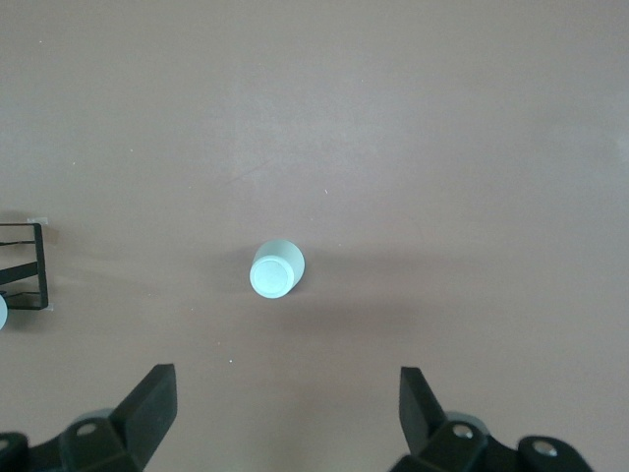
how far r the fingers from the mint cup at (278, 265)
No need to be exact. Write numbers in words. thirty-two centimetres
